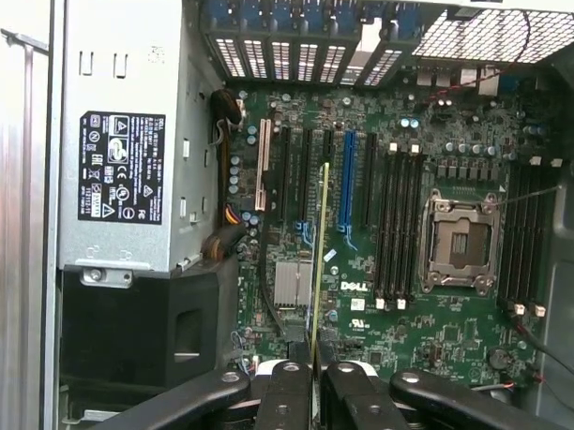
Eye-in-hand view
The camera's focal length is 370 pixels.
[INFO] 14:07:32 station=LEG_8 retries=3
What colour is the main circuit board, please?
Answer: Green
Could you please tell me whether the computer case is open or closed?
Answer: The computer case is open, with its insides in view.
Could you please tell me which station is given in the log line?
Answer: LEG_8
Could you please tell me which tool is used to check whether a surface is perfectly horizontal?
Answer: A spirit level
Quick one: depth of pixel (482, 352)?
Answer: 36.9 cm
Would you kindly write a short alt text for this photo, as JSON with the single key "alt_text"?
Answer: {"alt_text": "Overhead view of the inside of a desktop computer, with a gripper at the bottom edge"}
